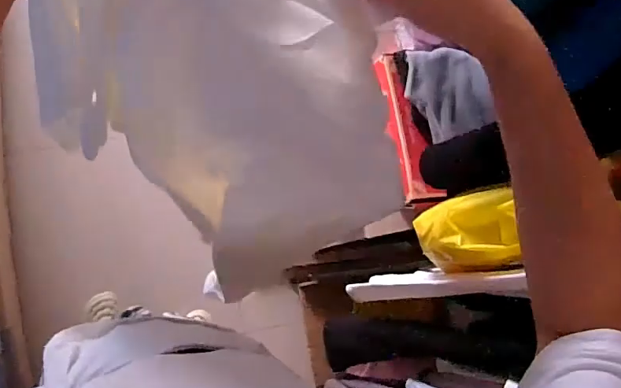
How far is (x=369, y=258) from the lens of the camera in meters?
1.149

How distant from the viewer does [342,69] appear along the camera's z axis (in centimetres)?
30.8

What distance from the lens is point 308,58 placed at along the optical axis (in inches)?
12.11

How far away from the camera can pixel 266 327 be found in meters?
1.237

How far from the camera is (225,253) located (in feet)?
2.121

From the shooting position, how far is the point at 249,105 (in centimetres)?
38.6
